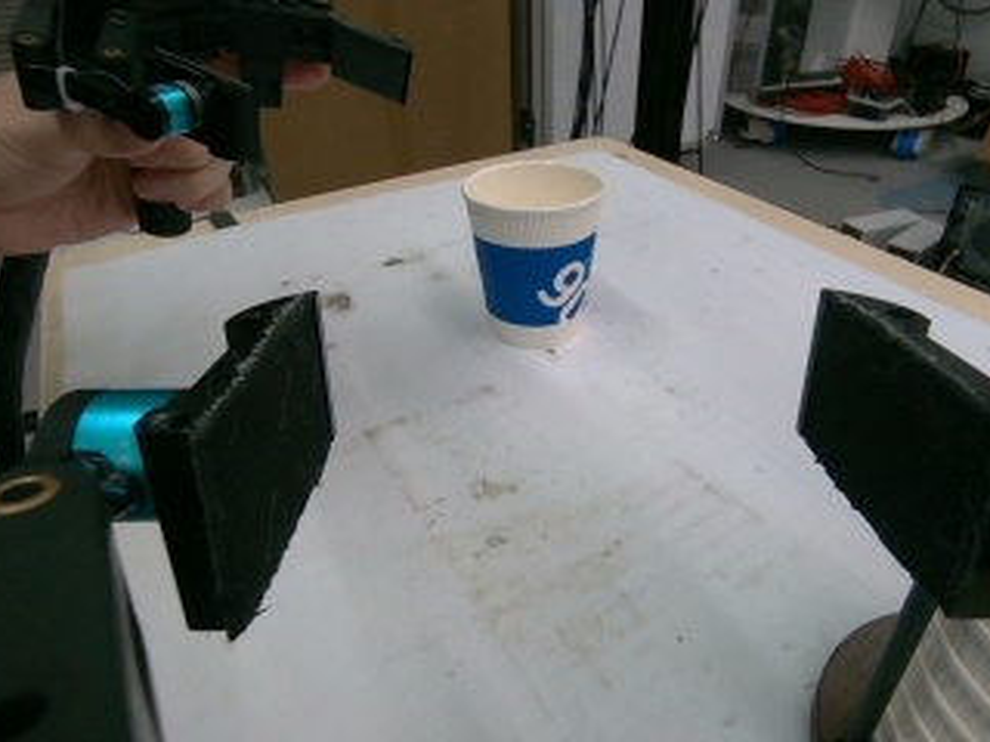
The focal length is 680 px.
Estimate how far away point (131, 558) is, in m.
0.283
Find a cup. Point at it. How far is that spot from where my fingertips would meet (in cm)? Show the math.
Where the fingertips would meet: pixel (566, 409), depth ~ 11.2 cm
Cup: pixel (555, 190), depth ~ 40.4 cm
Forward = object depth - fingertip depth = 40.4 - 11.2 = 29.2 cm
Right of the fingertips ~ 1.6 cm
Down from the fingertips ~ -11.5 cm
Total distance = sqrt(forward**2 + right**2 + down**2) = sqrt(29.2**2 + 1.6**2 + (-11.5)**2) = 31.4 cm
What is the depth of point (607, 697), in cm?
22.9
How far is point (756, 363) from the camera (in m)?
0.386
